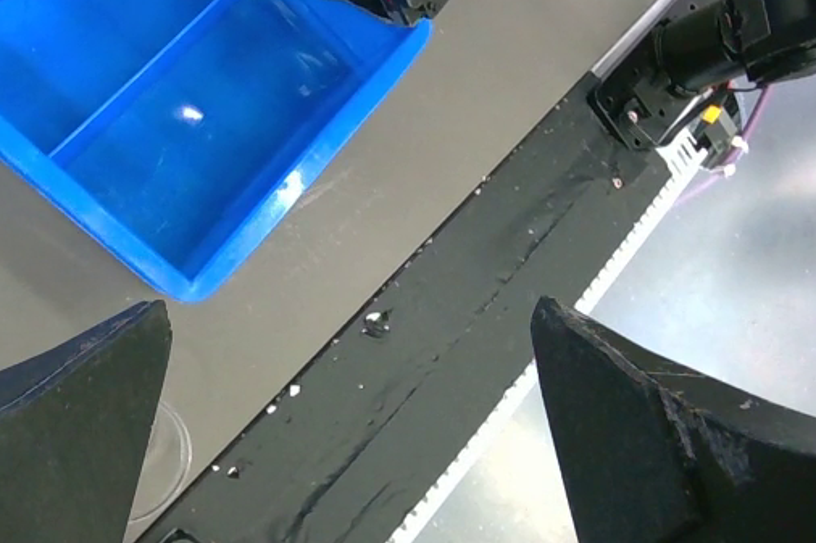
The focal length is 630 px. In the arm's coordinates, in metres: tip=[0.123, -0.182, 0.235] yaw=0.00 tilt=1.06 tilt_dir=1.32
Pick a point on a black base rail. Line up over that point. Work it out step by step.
Black base rail: pixel (465, 315)
Going straight down, the gripper lands at: (192, 318)
Gap right in the image ≈ 0.183 m
Gap up in the image ≈ 0.001 m
Image right, in the arm's axes = (cos(yaw), sin(yaw)) = (cos(0.00), sin(0.00)) = (1.000, 0.000)
Image up, in the arm's axes = (-sin(yaw), cos(yaw)) = (0.000, 1.000)
Move = gap right · image right + gap up · image up = 0.183 · (1.000, 0.000) + 0.001 · (0.000, 1.000) = (0.183, 0.001) m
Target = tip + move = (0.123, -0.182) + (0.183, 0.001) = (0.306, -0.181) m
Distance to move = √(0.183² + 0.001²) = 0.183 m
Lined up already (within 0.02 m)? 0.183 ≥ 0.02, so no
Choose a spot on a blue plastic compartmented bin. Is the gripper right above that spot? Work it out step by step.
Blue plastic compartmented bin: pixel (62, 41)
Going straight down, the gripper lands at: (192, 318)
Gap right in the image ≈ -0.076 m
Gap up in the image ≈ 0.149 m
Image right, in the arm's axes = (cos(yaw), sin(yaw)) = (cos(0.00), sin(0.00)) = (1.000, 0.000)
Image up, in the arm's axes = (-sin(yaw), cos(yaw)) = (0.000, 1.000)
Move = gap right · image right + gap up · image up = -0.076 · (1.000, 0.000) + 0.149 · (0.000, 1.000) = (-0.076, 0.149) m
Target = tip + move = (0.123, -0.182) + (-0.076, 0.149) = (0.047, -0.033) m
Distance to move = √((-0.076)² + 0.149²) = 0.167 m
Lined up (within 0.02 m)? 0.167 ≥ 0.02, so no
